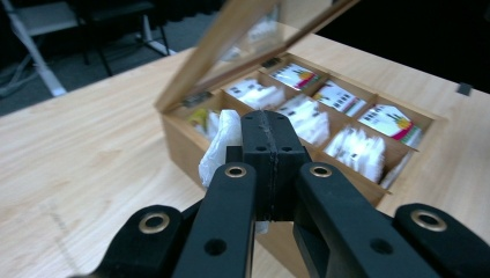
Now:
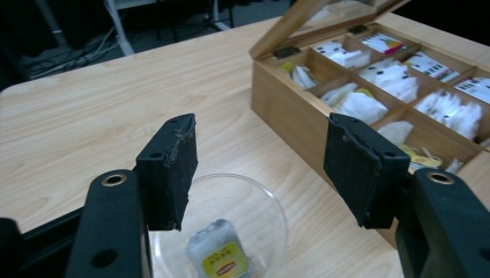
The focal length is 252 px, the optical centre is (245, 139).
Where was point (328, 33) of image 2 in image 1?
[241, 71]
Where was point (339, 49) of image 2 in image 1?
[254, 85]
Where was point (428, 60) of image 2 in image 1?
[337, 90]
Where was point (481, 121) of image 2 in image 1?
[385, 152]
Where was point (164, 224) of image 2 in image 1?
on the gripper
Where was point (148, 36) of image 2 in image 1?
[74, 62]
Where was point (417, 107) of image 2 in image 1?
[327, 150]
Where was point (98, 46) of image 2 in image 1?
[12, 78]
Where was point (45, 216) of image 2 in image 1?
out of view
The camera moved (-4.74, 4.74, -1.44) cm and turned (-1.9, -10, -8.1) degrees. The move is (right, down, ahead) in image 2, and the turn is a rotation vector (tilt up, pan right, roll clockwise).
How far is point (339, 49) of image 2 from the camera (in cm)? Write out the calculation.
Same point in image 1: (254, 85)
Lens distortion: small
Without the rotation = (254, 85) rotated by (1.9, 10, 8.1) degrees = (307, 80)
Shift in x = 307 - 339 = -32 px
Pixels from centre = 307 - 245 = 62 px
Depth = (focal length * move right - pixels from centre * move ahead) / shift = (252 * (-4.74) - 62 * (-1.44)) / (-32) = (-1194.48 - (-89.28)) / (-32) = -1105.2 / (-32) = 34.5 cm
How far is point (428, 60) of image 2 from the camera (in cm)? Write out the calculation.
Same point in image 1: (337, 90)
Lens distortion: small
Without the rotation = (337, 90) rotated by (1.9, 10, 8.1) degrees = (399, 95)
Shift in y = 95 - 60 = 35 px
Pixels from centre = 95 - 139 = -44 px
Depth = (focal length * move down - pixels from centre * move ahead) / shift = (252 * 4.74 - (-44) * (-1.44)) / 35 = (1194.48 - 63.36) / 35 = 1131.12 / 35 = 32.3 cm
